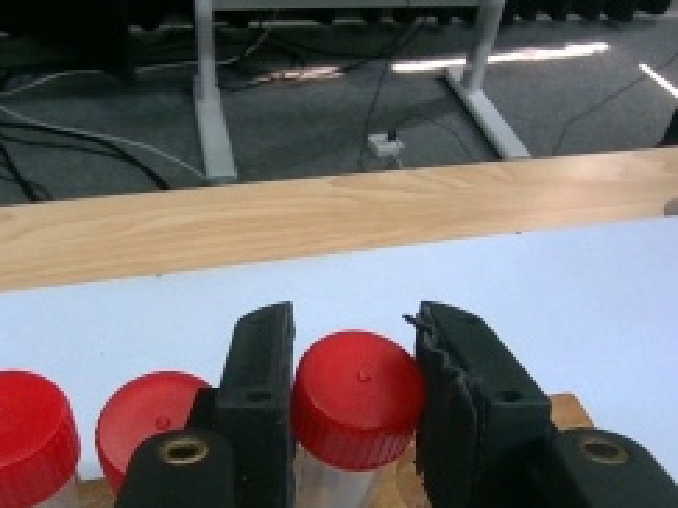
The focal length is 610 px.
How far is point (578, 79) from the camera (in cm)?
184.6
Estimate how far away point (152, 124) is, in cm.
155.7
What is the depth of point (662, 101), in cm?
179.2
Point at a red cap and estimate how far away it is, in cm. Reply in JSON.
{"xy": [358, 397], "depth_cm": 8.6}
